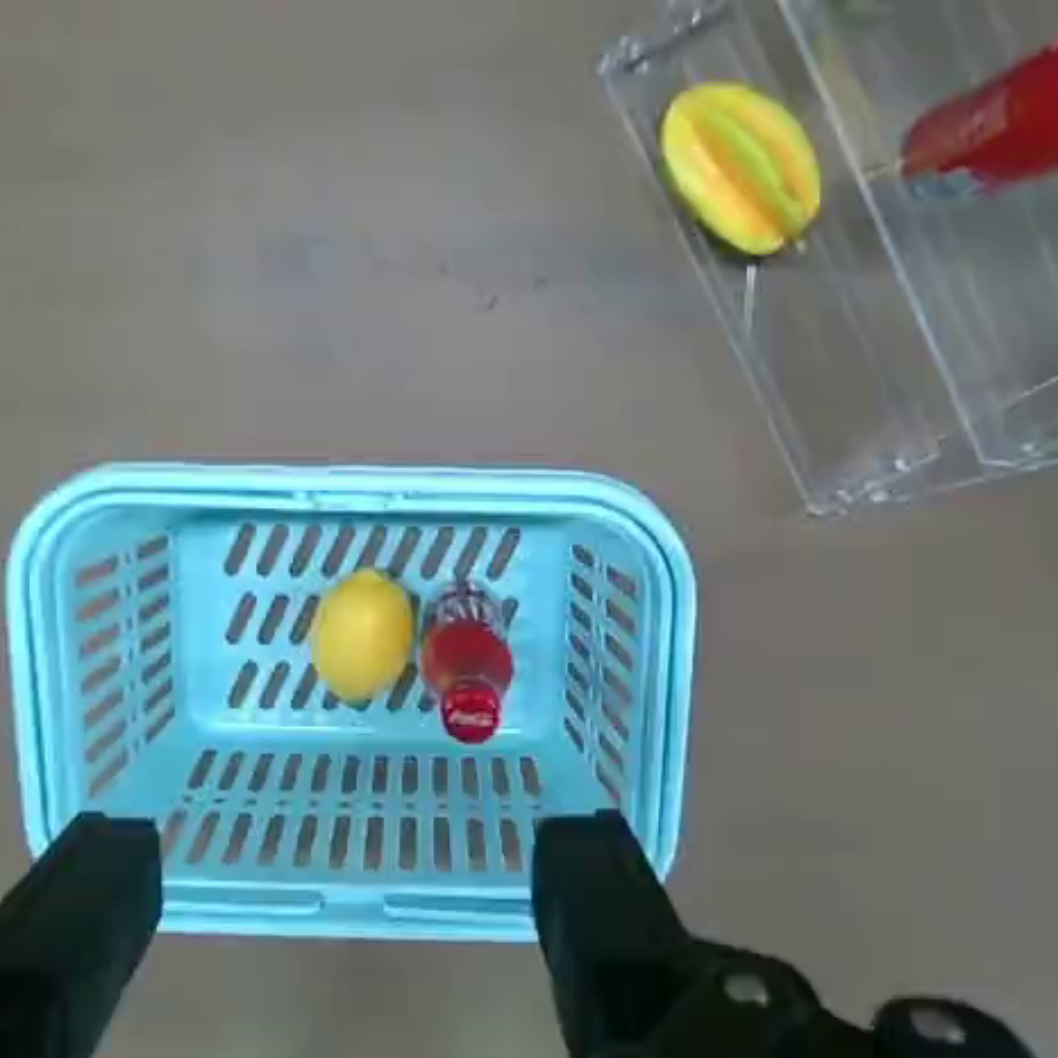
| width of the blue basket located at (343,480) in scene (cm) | 32 |
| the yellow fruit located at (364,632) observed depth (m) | 0.53 |
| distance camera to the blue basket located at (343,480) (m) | 0.40 |
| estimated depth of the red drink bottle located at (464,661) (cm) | 44 |
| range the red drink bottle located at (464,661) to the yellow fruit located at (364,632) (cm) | 10 |
